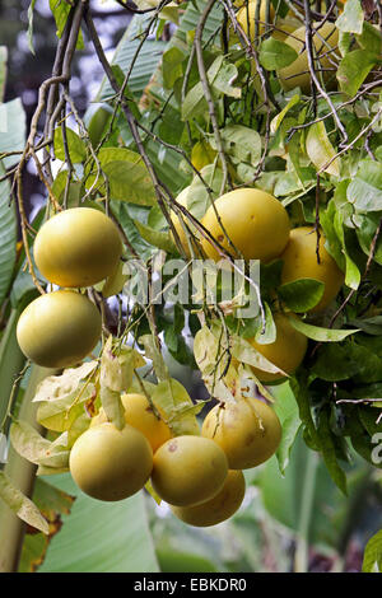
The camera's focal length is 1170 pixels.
the cluster of pomelo fruit at pixel (177, 458) end-to-end length ... 0.3 meters
the yellow citrus fruit at pixel (78, 247) - width ... 0.1 meters
viewer distance to the yellow citrus fruit at pixel (78, 247) ... 1.5 meters
the cluster of pomelo fruit at pixel (177, 458) range from camera ... 1.6 meters
